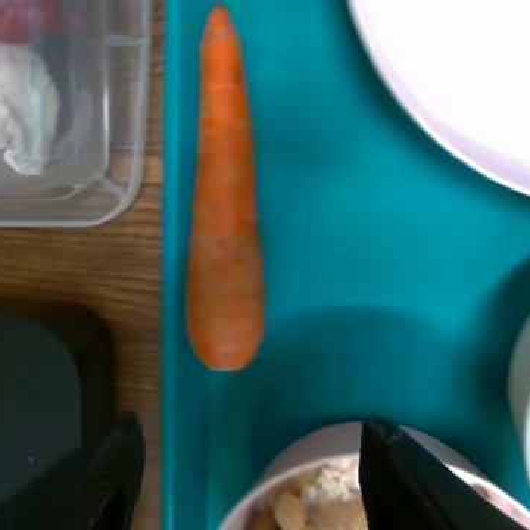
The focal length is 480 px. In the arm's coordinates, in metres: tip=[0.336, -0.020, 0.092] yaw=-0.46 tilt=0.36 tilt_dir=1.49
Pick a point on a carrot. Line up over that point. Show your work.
Carrot: at (224, 271)
Where the gripper would land: (284, 323)
Error right in the image ≈ -0.019 m
Error up in the image ≈ 0.024 m
Image right, in the arm's axes = (cos(yaw), sin(yaw)) = (cos(-0.46), sin(-0.46)) = (0.896, -0.444)
Image up, in the arm's axes = (-sin(yaw), cos(yaw)) = (0.444, 0.896)
Move = error right × image right + error up × image up = -0.019 × (0.896, -0.444) + 0.024 × (0.444, 0.896) = (-0.006, 0.030) m
Goal = tip + move = (0.336, -0.020) + (-0.006, 0.030) = (0.330, 0.010) m
Length of the move = √((-0.006)² + 0.030²) = 0.031 m
Lined up before the move (within 0.02 m)? 0.031 ≥ 0.02, so no
